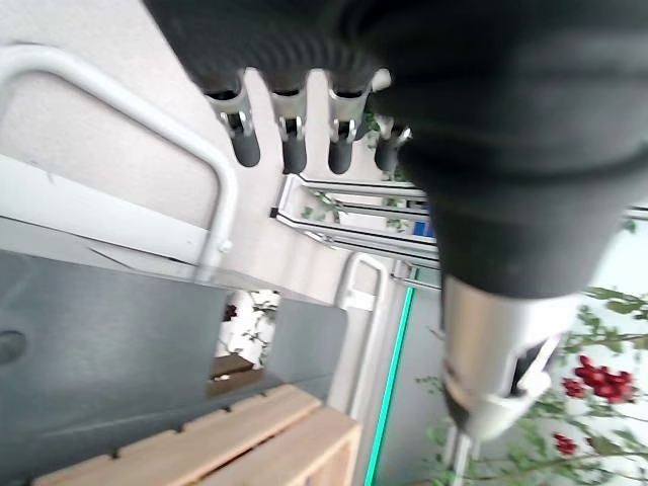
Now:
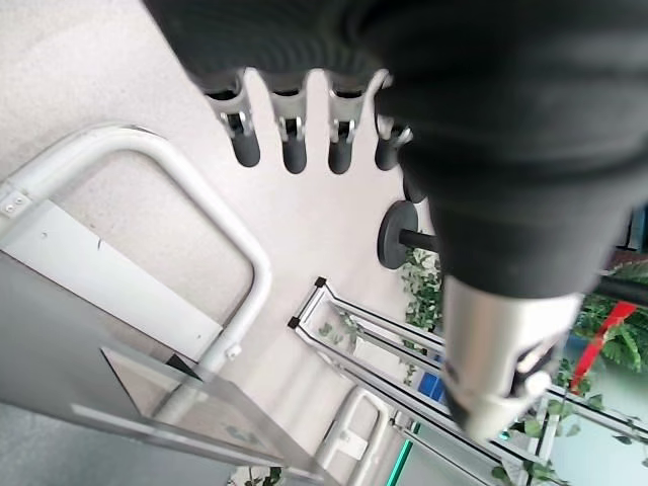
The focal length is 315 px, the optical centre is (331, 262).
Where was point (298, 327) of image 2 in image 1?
[279, 215]
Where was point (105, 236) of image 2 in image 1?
[51, 169]
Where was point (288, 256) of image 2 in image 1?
hidden
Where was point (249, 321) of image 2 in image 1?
[229, 218]
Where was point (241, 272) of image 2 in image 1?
[205, 178]
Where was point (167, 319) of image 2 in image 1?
[151, 233]
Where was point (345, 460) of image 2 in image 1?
[359, 312]
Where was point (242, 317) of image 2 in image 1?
[221, 216]
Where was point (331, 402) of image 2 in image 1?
[334, 273]
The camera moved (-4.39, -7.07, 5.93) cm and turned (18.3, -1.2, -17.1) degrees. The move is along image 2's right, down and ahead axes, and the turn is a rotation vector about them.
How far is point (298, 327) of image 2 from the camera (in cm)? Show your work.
Match in image 1: (279, 215)
Lens distortion: small
Without the rotation = (279, 215) rotated by (-18.3, 1.2, 17.1) degrees = (287, 303)
Parallax in y = 303 - 327 = -24 px
Pixels from centre = 303 - 262 = 41 px
Depth = (focal length * move down - pixels from centre * move ahead) / parallax = (315 * (-7.07) - 41 * 5.93) / (-24) = (-2227.05 - 243.13) / (-24) = -2470.18 / (-24) = 102.9 cm
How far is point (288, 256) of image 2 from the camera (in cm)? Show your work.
Match in image 1: hidden, so can't triangulate
Depth ≈ 97.0 cm
